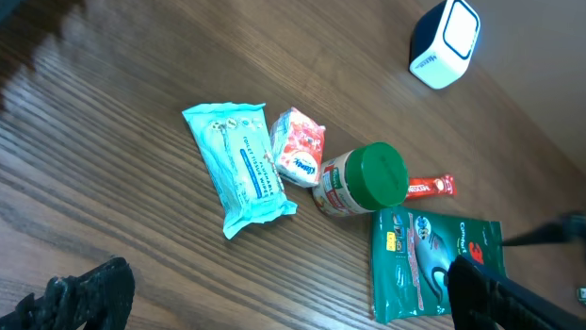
The depth at the surface at <200, 12> is 33.4 cm.
In this image, the depth of the surface at <261, 294> is roughly 28.9 cm.
From the lens, the surface at <231, 101> is about 32.6 cm away.
Looking at the surface at <452, 107> and the surface at <84, 25>, the one further back is the surface at <452, 107>.
The image puts the surface at <331, 52> at a depth of 43.2 cm.
